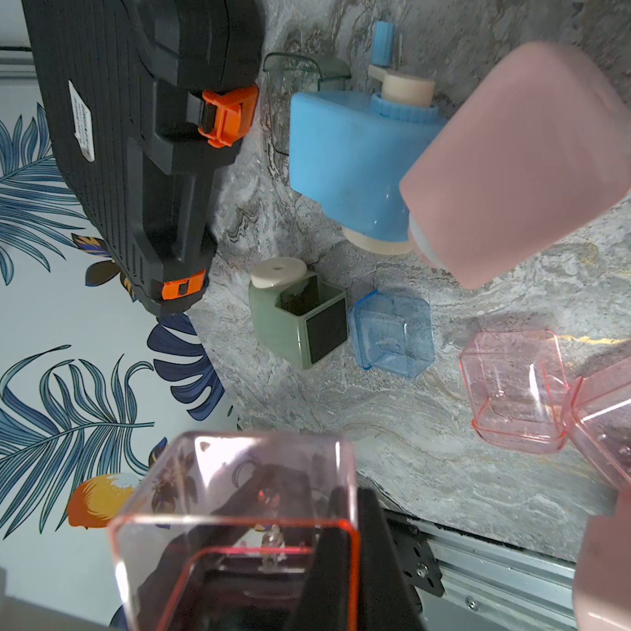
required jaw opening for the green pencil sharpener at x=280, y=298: 9.0 cm.
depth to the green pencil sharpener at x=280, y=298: 28.6 cm.
